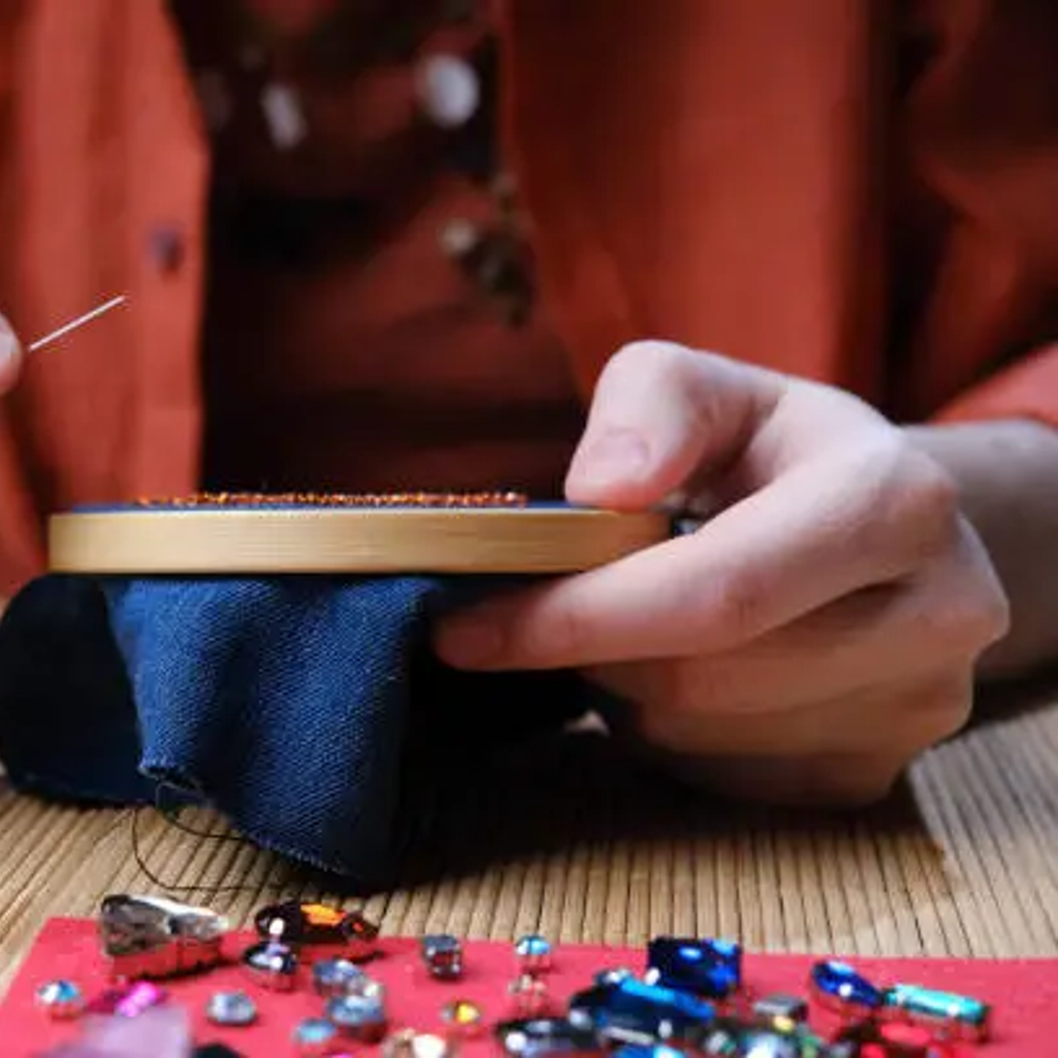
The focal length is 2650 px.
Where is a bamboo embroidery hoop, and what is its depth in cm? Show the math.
Pixel: (346, 538)
Edge pixels: (50, 538), (667, 532)
Apparent span = sqrt((667 - 50)**2 + (538 - 532)**2) = 617 px
Actual span ~ 12.8 cm
Distance = focal length * actual span / apparent span = 2650 * 12.8 / 617 = 55.0 cm
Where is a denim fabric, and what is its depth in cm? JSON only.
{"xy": [252, 706], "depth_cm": 54.9}
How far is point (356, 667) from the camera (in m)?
0.547
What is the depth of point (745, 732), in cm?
60.1
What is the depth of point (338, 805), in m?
0.543
